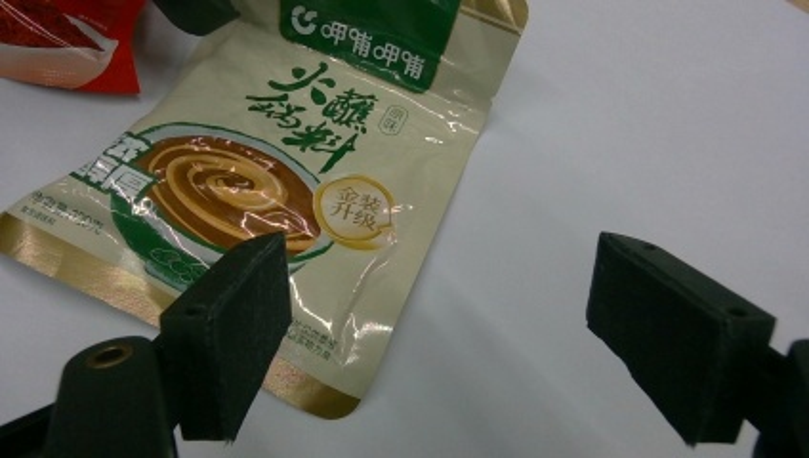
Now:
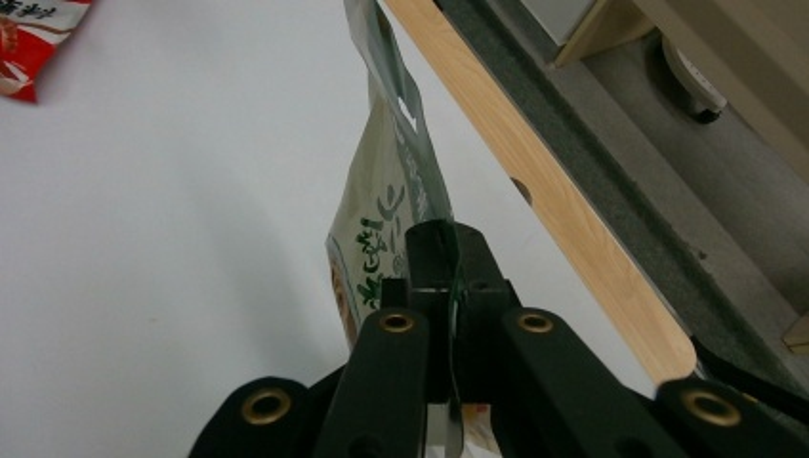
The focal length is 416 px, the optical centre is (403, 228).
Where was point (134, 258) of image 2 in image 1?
[460, 394]
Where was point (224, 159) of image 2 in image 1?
[512, 139]
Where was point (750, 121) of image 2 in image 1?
out of view
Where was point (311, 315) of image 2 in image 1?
out of view
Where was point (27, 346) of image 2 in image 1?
out of view
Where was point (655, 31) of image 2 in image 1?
out of view
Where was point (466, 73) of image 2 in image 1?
out of view
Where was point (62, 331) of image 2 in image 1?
out of view
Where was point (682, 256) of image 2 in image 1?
out of view
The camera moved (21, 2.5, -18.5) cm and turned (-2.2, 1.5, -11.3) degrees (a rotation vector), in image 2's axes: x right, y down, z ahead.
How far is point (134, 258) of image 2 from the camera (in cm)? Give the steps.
In image 1: (460, 394)
Lens distortion: small
Without the rotation = (460, 394) rotated by (2.2, -1.5, 11.3) degrees = (417, 382)
Shift in x = 417 - 134 = 283 px
Pixels from centre = 417 - 403 = 14 px
Depth = (focal length * move right - pixels from centre * move ahead) / shift = (416 * 21 - 14 * (-18.5)) / 283 = (8736 - (-259)) / 283 = 8995 / 283 = 31.8 cm
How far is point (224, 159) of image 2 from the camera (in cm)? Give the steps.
In image 1: (512, 139)
Lens distortion: small
Without the rotation = (512, 139) rotated by (2.2, -1.5, 11.3) degrees = (518, 145)
Shift in x = 518 - 224 = 294 px
Pixels from centre = 518 - 403 = 115 px
Depth = (focal length * move right - pixels from centre * move ahead) / shift = (416 * 21 - 115 * (-18.5)) / 294 = (8736 - (-2127.5)) / 294 = 10863.5 / 294 = 37.0 cm
